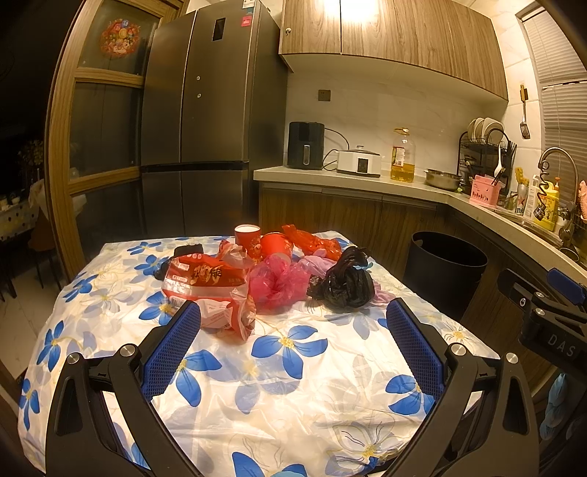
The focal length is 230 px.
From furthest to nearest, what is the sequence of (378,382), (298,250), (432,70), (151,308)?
1. (432,70)
2. (298,250)
3. (151,308)
4. (378,382)

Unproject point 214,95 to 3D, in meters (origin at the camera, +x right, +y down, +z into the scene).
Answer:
(-0.357, -0.670, 0.851)

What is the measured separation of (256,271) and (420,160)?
1.524 metres

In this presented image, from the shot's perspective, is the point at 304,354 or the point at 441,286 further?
the point at 441,286

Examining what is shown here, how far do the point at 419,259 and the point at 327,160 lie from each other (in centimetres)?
112.2

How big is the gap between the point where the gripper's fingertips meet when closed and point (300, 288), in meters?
0.232

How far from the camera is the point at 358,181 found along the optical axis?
983 millimetres

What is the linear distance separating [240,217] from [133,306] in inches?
30.68

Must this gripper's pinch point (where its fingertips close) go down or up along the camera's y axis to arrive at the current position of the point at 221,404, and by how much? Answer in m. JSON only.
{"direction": "down", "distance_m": 0.137}

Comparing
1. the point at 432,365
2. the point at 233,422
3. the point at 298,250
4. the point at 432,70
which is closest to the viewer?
the point at 432,365

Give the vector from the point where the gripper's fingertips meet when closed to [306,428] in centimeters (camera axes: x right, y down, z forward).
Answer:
(1.5, 15.6, 4.0)

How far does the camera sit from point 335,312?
1.158 ft

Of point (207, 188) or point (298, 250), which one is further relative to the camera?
point (207, 188)

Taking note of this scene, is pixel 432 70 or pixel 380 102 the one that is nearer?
pixel 432 70

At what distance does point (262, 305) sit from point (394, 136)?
150.3 cm

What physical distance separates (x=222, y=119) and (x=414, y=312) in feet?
3.340

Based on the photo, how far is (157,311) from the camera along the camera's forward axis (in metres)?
0.301

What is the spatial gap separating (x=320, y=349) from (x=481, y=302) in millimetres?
678

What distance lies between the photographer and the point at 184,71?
824 millimetres

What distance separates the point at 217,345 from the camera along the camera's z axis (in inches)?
10.35

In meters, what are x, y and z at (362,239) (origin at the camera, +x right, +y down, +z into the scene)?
(0.350, -0.005, 1.087)

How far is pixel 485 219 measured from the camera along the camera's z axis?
56.8 cm

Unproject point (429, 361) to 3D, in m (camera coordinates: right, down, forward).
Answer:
(0.052, 0.046, 0.065)

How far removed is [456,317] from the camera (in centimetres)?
42.7

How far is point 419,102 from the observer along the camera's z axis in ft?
3.951

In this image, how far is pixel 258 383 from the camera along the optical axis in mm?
218

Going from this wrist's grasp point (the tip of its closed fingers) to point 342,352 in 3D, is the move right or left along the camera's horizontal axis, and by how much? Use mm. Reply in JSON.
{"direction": "right", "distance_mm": 70}
